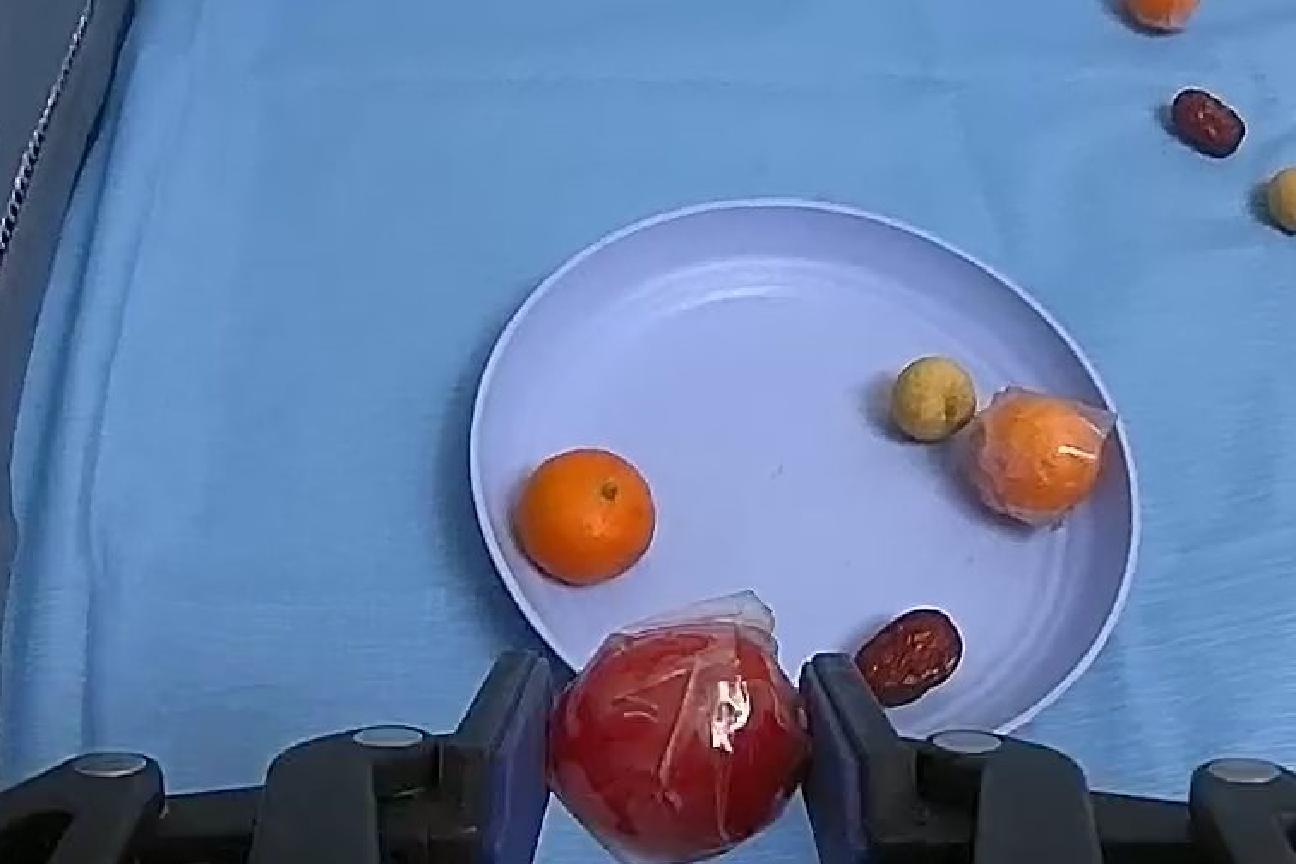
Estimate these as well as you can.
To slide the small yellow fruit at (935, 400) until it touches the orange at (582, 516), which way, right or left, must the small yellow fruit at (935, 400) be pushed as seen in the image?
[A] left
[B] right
A

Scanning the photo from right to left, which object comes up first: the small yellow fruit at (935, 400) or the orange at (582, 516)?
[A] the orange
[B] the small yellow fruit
B

